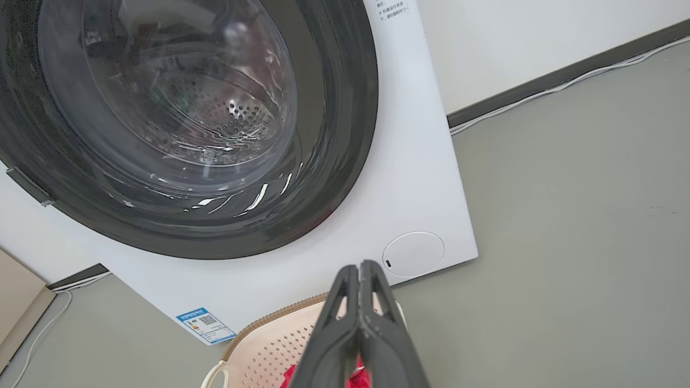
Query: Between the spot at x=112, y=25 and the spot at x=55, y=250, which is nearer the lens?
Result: The closer one is the spot at x=112, y=25.
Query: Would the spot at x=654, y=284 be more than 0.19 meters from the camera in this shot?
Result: Yes
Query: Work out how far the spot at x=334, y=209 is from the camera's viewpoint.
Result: Roughly 0.522 meters from the viewpoint.
